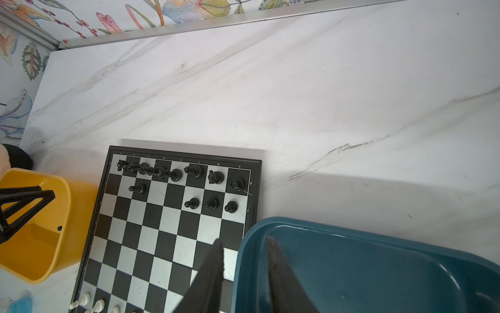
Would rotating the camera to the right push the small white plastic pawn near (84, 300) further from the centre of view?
Yes.
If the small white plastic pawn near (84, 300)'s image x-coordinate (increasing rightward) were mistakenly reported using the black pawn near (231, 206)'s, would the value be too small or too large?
Too large.
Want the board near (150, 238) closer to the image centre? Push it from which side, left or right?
Left.
